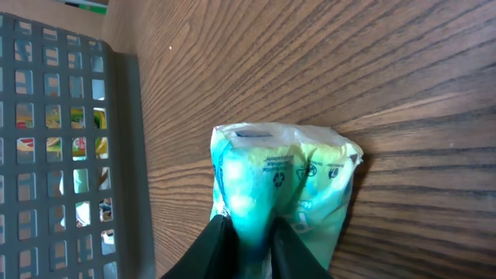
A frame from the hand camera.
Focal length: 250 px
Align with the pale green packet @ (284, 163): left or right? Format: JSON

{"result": "right"}

